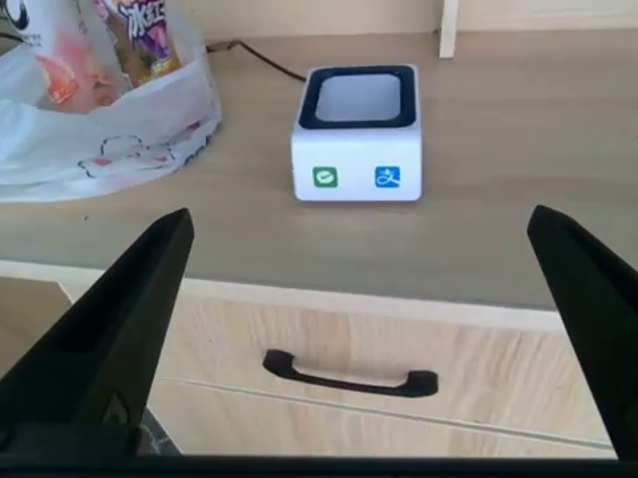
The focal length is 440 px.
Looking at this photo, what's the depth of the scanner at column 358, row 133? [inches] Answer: The distance between the lens and the scanner at column 358, row 133 is 12.9 inches.
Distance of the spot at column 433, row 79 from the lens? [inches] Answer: The range from the camera to the spot at column 433, row 79 is 20.5 inches.
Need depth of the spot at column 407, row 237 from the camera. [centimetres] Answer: The estimated depth of the spot at column 407, row 237 from the camera is 32.4 centimetres.
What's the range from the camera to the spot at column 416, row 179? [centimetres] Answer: From where the picture was taken, the spot at column 416, row 179 is about 33.9 centimetres away.
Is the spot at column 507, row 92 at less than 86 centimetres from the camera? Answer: yes
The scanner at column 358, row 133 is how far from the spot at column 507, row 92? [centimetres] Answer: The Euclidean distance from the spot at column 507, row 92 to the scanner at column 358, row 133 measures 25.4 centimetres.
